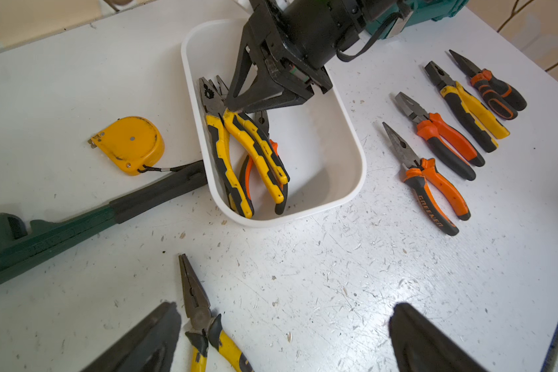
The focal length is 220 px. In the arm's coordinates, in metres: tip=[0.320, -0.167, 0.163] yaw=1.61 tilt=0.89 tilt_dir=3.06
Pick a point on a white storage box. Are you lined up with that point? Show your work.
White storage box: at (321, 152)
Where the gripper would land, going straight down: (264, 299)
Offset right in the picture ~ 0.071 m
Offset up in the picture ~ 0.170 m
Picture right, in the arm's axes = (cos(yaw), sin(yaw)) = (cos(1.61), sin(1.61)) = (-0.039, 0.999)
Picture up, in the arm's axes = (-sin(yaw), cos(yaw)) = (-0.999, -0.039)
Move = offset right * picture right + offset up * picture up = 0.071 * (-0.039, 0.999) + 0.170 * (-0.999, -0.039) = (-0.173, 0.064) m
Target = tip + move = (0.320, -0.167) + (-0.173, 0.064) = (0.147, -0.103) m
Length of the move = sqrt((-0.173)**2 + 0.064**2) = 0.184 m
Lined up (within 0.02 m)? 0.184 >= 0.02, so no
